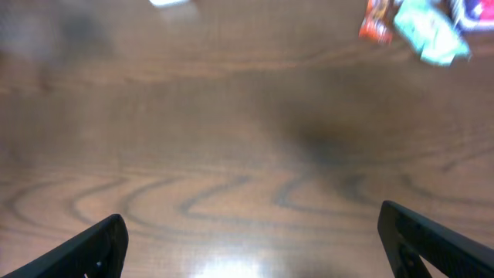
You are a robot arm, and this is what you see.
How far ahead of the fingertips, along the approach axis, is the snack bar wrapper at (424, 25), in cm? Number only. 33.2
To get the tool pointing straight at the snack bar wrapper at (424, 25), which way do I go and by how much, in cm? right by 26.4; up by 7.0
How far does the small packet at (374, 30) sit to either side of the jaws, in cm? right by 20.5
Homework: in the wrist camera image, how far above or below the gripper axis is the small packet at (374, 30), in cm? up by 6.2
